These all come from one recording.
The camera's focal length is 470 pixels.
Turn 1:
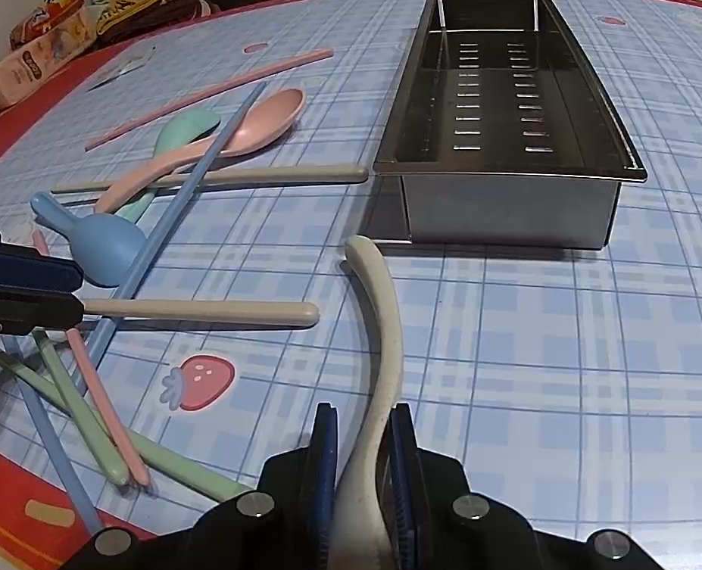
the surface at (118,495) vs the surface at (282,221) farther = The surface at (282,221)
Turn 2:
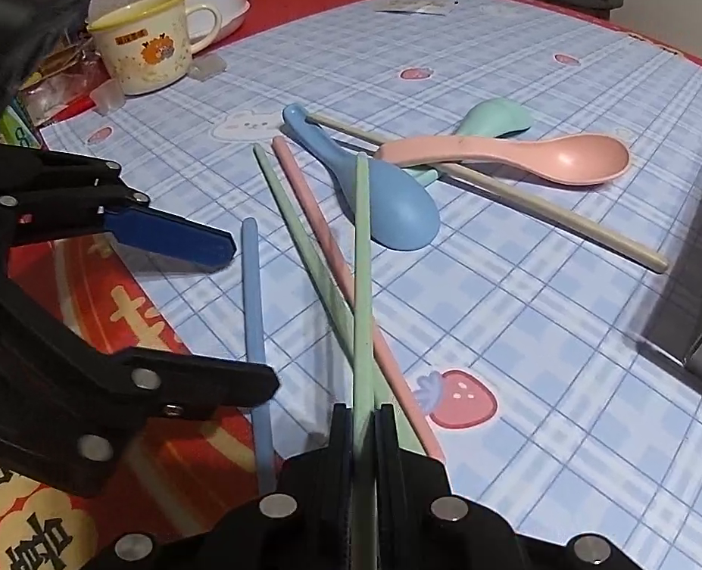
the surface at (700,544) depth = 10.7 cm
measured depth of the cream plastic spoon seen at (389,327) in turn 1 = 14.8 cm
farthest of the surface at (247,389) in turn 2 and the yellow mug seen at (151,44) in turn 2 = The yellow mug seen at (151,44) in turn 2
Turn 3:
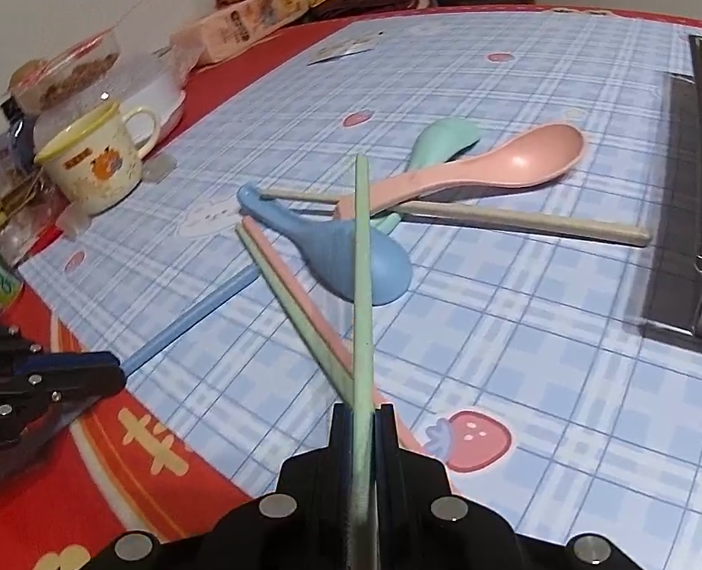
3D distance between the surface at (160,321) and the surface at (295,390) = 11.1 cm
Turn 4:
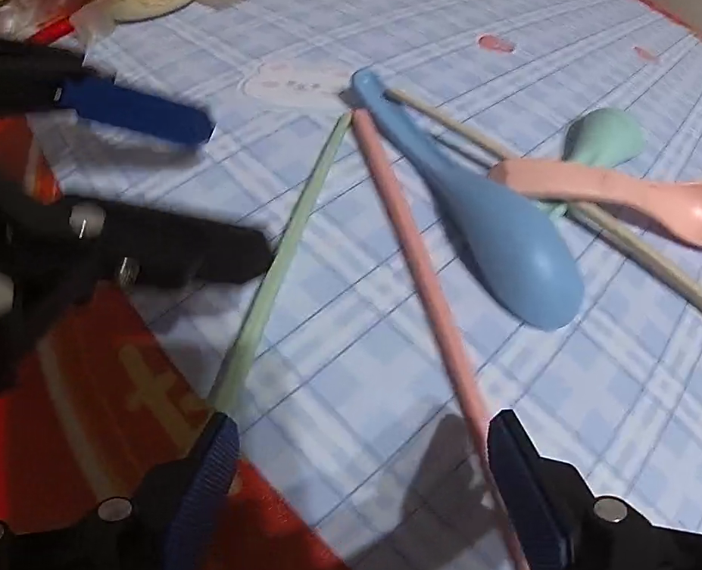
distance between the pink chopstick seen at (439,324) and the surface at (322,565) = 8.5 cm
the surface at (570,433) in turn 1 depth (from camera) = 12.3 cm
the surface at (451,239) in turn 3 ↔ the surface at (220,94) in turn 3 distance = 47.2 cm
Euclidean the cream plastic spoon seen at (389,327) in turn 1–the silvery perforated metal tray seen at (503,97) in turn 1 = 18.8 cm
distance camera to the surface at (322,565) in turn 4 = 11.2 cm
